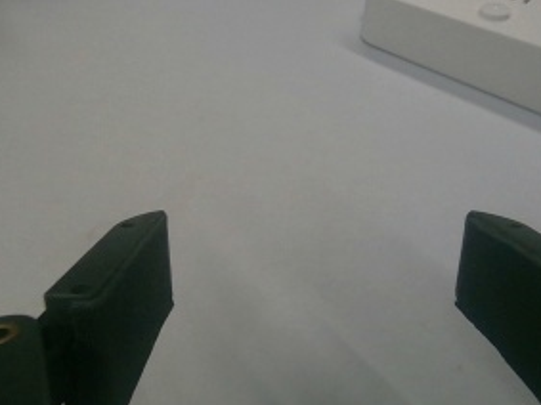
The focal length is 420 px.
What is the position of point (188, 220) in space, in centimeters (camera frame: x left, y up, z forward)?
(3.4, -0.8, 17.1)

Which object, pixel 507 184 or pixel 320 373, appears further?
pixel 507 184

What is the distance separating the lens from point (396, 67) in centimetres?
23.3

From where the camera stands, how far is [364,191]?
0.176 meters

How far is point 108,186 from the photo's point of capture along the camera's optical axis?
186mm

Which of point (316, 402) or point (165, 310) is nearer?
point (165, 310)

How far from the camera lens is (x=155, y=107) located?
222mm

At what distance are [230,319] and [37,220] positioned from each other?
0.097m

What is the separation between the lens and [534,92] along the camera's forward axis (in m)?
0.195

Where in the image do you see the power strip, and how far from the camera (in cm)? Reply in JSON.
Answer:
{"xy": [534, 46], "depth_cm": 18.5}

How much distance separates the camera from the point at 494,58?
0.657 ft

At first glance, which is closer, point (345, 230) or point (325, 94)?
point (345, 230)

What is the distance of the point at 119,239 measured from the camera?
83 millimetres

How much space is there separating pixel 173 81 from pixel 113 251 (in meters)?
0.179

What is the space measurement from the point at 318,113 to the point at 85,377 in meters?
0.173

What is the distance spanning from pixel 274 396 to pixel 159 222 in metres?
0.069

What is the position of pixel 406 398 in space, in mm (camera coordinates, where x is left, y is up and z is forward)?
(-40, -58, 122)

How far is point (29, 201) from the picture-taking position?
0.598ft
